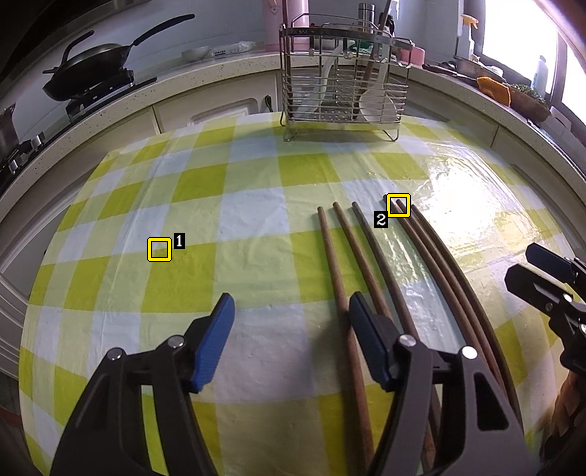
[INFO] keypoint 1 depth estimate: 16.4 cm
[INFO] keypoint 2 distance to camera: 18.8 cm
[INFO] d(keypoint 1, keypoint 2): 21.1 cm
